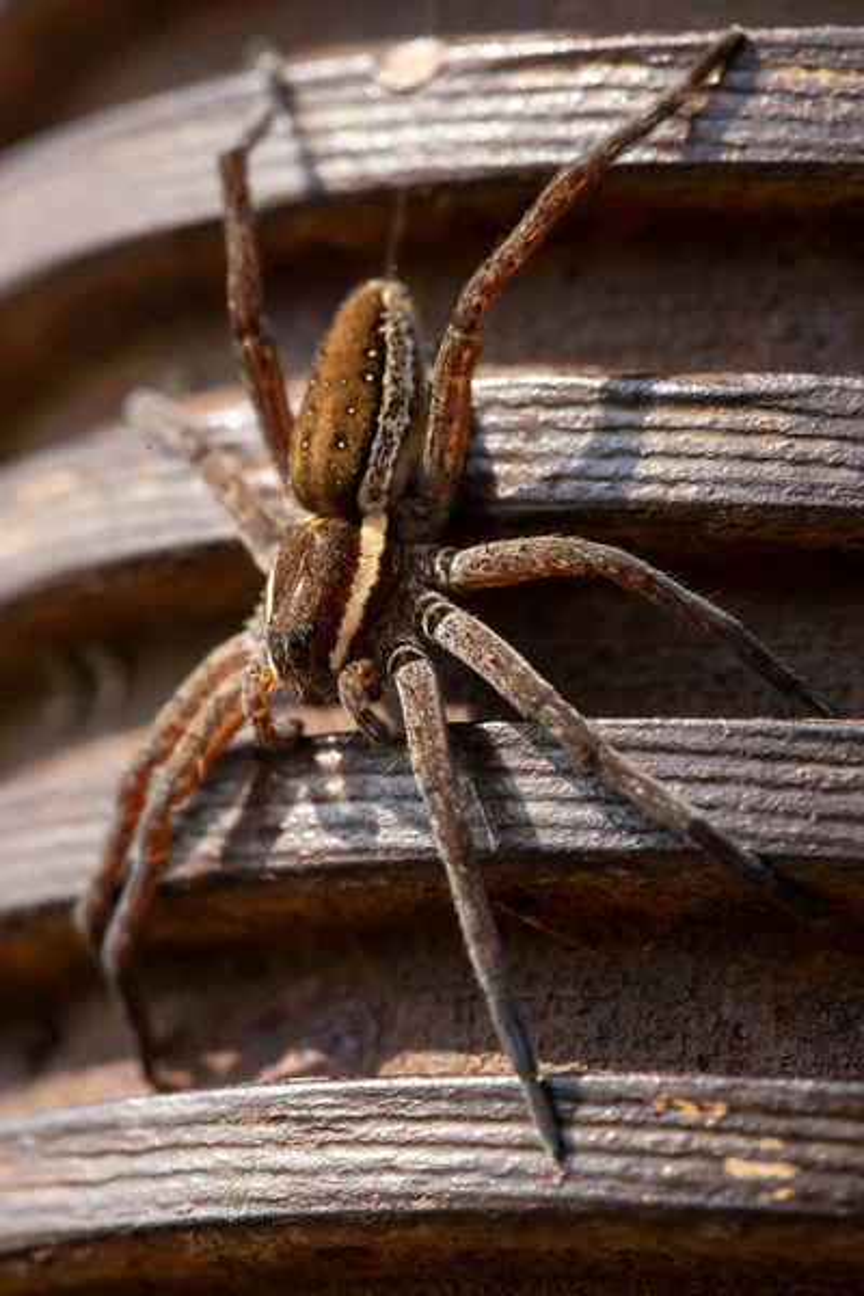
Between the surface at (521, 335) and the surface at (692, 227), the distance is 1.0 cm.
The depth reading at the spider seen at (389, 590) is 12.3 cm.
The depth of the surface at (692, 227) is 11.1 cm.
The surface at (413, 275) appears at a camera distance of 12.0 cm.
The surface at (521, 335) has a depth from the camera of 11.5 cm.
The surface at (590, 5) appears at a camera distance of 11.7 cm.
